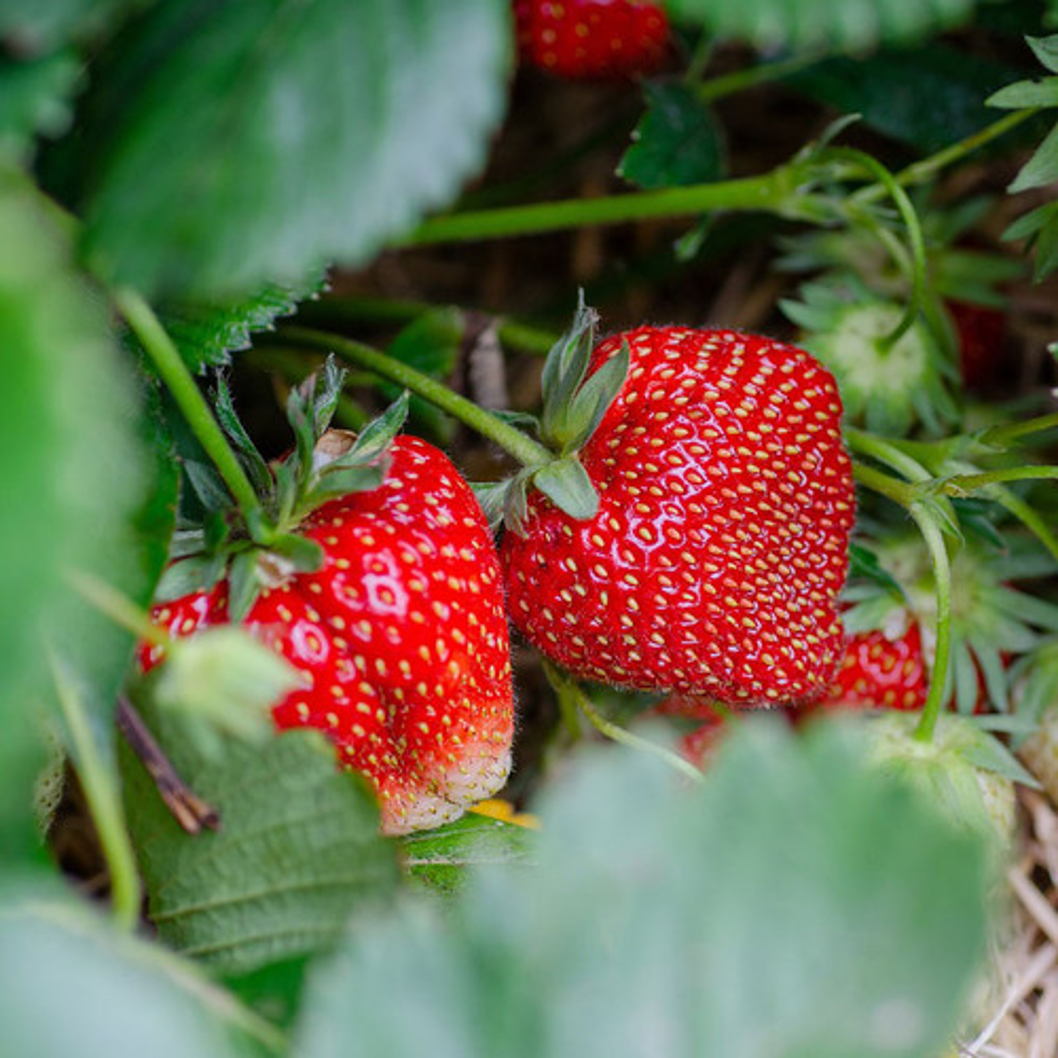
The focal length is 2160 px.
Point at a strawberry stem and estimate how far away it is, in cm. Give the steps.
Position in the image: (635, 208)
Opposite edges: (407, 238), (813, 195)
Apparent size = √((813 − 407)² + (238 − 195)²) = 408 px
Actual size ≈ 5.0 cm
Distance = focal length × actual size / apparent size = 2160 × 5.0 / 408 = 26.5 cm
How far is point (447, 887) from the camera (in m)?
0.211
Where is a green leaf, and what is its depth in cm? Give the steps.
Position in the image: (259, 849)
Opposite edges: (134, 836), (394, 862)
Apparent size = √((394 − 134)² + (862 − 836)²) = 261 px
Actual size ≈ 2.3 cm
Distance = focal length × actual size / apparent size = 2160 × 2.3 / 261 = 19.0 cm
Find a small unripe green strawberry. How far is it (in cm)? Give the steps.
Position in the image: (951, 771)
Opposite edges: (874, 716), (1014, 817)
Apparent size = √((1014 − 874)² + (817 − 716)²) = 173 px
Actual size ≈ 1.9 cm
Distance = focal length × actual size / apparent size = 2160 × 1.9 / 173 = 23.7 cm
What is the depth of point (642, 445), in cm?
22.3
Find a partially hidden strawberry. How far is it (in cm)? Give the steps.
Position in the image: (388, 635)
Opposite edges: (324, 436), (451, 817)
Apparent size = √((451 − 324)² + (817 − 436)²) = 402 px
Actual size ≈ 3.8 cm
Distance = focal length × actual size / apparent size = 2160 × 3.8 / 402 = 20.4 cm
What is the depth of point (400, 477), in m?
0.212
